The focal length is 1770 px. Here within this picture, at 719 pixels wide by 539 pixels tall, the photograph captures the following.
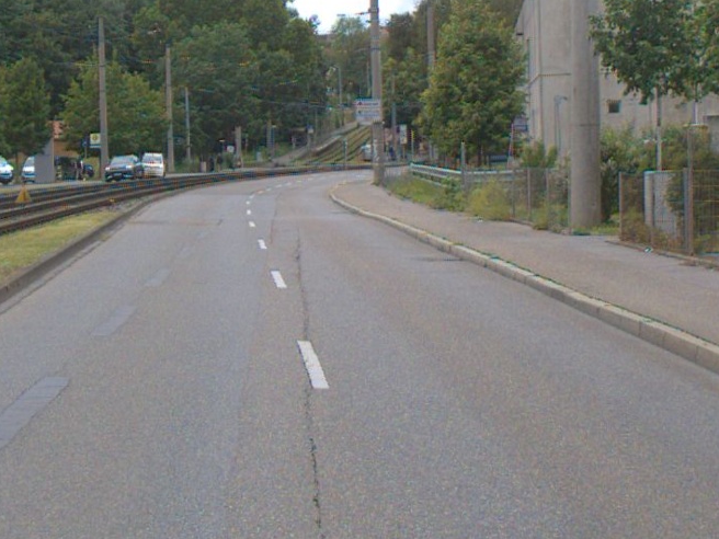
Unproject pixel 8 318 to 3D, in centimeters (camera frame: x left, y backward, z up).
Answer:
(332, -1661, -44)

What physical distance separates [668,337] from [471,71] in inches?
1707

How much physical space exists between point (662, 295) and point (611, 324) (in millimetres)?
1886

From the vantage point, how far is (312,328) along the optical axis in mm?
15684

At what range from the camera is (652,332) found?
1584 cm

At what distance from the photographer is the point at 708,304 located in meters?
17.2

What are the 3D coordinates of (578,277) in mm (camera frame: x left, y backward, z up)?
(-2523, -20842, -77)

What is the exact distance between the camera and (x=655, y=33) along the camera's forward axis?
107 ft

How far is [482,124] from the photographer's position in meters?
58.5

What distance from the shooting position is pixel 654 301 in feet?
57.5

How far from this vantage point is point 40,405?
10907 millimetres

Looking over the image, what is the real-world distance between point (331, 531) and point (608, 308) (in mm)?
10524

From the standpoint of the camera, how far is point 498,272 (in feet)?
77.4

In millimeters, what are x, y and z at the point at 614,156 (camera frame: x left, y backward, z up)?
(-5073, -35875, 2180)

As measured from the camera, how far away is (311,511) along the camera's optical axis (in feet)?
25.4
